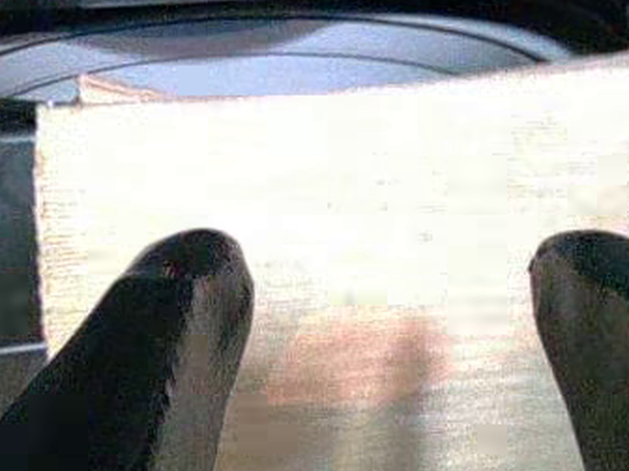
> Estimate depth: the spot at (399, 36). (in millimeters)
618 millimeters
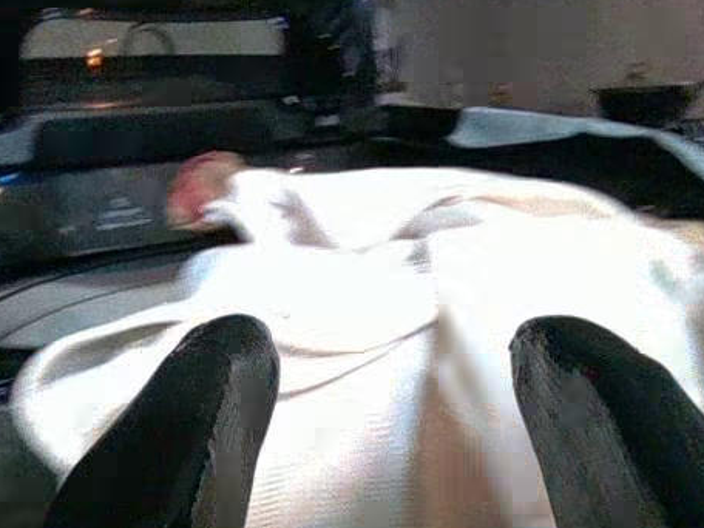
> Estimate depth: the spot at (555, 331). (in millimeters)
95 millimeters
